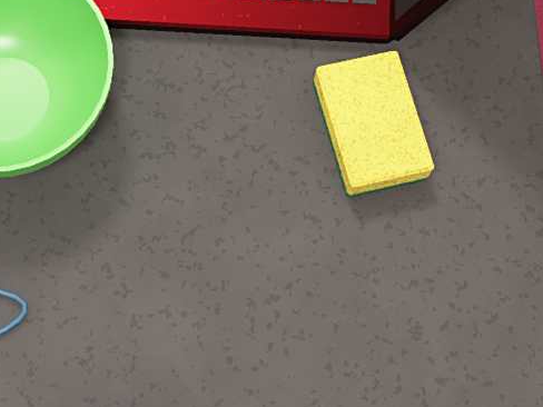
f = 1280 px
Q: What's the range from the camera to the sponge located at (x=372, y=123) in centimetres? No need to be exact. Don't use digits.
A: eighty-four centimetres
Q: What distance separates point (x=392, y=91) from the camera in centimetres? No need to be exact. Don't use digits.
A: eighty-five centimetres
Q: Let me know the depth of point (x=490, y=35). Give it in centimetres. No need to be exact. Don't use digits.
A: ninety centimetres
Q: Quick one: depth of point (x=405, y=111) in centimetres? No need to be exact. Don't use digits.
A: eighty-five centimetres
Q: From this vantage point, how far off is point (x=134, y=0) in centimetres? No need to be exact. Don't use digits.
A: eighty-seven centimetres
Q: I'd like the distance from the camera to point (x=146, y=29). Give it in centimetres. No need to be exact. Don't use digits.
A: eighty-seven centimetres
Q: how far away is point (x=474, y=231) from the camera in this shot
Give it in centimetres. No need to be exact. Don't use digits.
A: eighty-five centimetres
